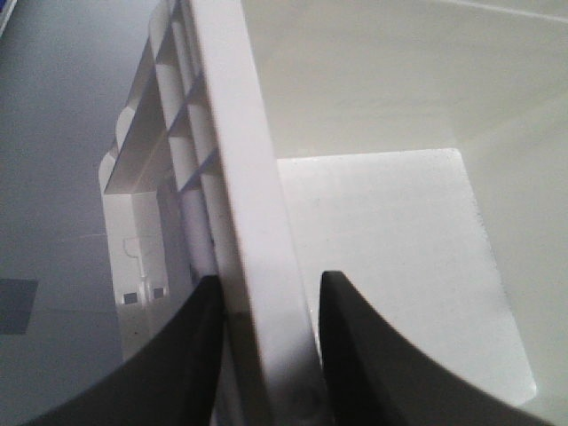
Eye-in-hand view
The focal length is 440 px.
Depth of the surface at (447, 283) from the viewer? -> around 42.3 cm
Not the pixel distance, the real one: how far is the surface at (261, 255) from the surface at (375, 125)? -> around 28.6 cm
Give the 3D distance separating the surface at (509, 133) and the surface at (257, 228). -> around 41.6 cm
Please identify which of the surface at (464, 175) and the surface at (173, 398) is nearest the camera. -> the surface at (173, 398)
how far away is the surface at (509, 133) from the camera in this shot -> around 43.7 cm
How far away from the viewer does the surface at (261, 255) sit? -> around 10.0 cm
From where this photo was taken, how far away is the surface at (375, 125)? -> around 36.3 cm
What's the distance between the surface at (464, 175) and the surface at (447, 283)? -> around 12.9 cm
